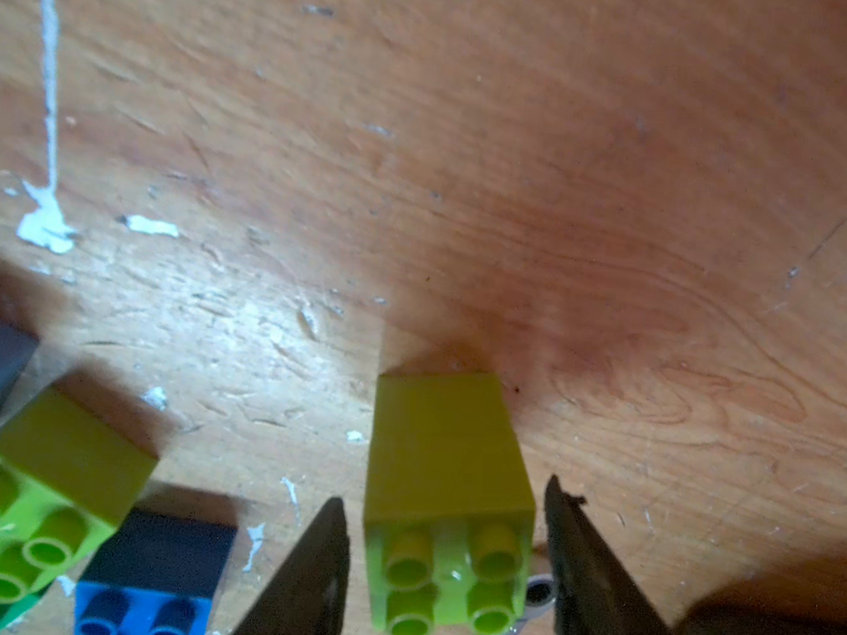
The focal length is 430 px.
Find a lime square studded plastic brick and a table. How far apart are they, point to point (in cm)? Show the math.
Lime square studded plastic brick: at (450, 484), depth ≈ 8.4 cm
Table: at (711, 167), depth ≈ 9.6 cm
Gap in the image plane ≈ 8.4 cm
Depth gap = 9.6 − 8.4 = 1.2 cm
Straight-line distance = √(gap in the image plane² + depth gap²) = √(8.4² + 1.2²) = 8.5 cm
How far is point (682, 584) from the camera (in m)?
0.16
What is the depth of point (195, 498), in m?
0.12
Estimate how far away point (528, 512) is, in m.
0.08
